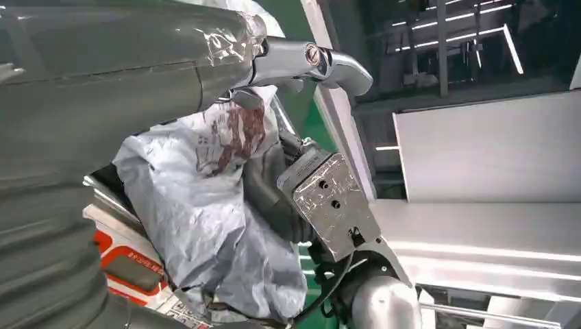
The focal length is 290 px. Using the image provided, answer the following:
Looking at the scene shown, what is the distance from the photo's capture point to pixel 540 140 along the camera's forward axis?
273.1 centimetres

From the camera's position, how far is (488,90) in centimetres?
267.5

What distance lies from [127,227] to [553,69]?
10.729 ft

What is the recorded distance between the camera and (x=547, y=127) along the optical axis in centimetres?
262.9

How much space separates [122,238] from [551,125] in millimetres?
3432

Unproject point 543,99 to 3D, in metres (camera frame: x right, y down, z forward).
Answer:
(2.131, -0.577, 2.492)

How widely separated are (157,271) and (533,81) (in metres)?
3.233

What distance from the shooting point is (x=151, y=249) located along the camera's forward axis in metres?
0.238

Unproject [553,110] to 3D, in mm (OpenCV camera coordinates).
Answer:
(2241, -482, 2524)

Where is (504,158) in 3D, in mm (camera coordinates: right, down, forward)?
(2135, -75, 2972)

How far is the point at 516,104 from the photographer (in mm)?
2592

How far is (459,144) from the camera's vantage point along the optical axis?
9.980 feet

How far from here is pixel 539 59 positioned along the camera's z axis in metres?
2.406

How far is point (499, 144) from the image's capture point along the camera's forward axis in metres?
2.887

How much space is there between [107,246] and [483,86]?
10.526 feet

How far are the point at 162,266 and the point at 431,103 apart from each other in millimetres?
3149

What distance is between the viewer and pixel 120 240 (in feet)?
0.709

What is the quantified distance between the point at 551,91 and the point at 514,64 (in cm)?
40.0
